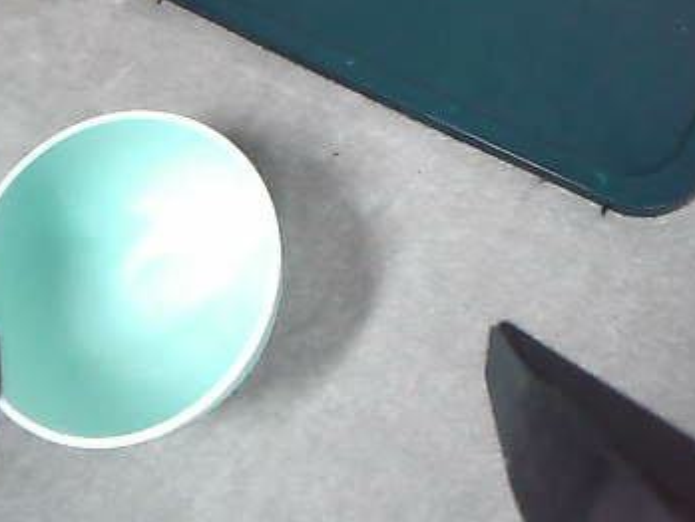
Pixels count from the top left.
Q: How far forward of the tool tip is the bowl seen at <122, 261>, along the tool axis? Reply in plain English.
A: The remaining forward travel before the fingers are even with the bowl seen at <122, 261> is 23 centimetres.
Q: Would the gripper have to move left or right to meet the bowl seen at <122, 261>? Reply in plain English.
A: Measured against the claw, the bowl seen at <122, 261> lies left.
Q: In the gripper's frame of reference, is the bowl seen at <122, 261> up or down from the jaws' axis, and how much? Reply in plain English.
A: The up/down move of the end effector in its own frame that lines it up with the bowl seen at <122, 261> is 11 centimetres down.
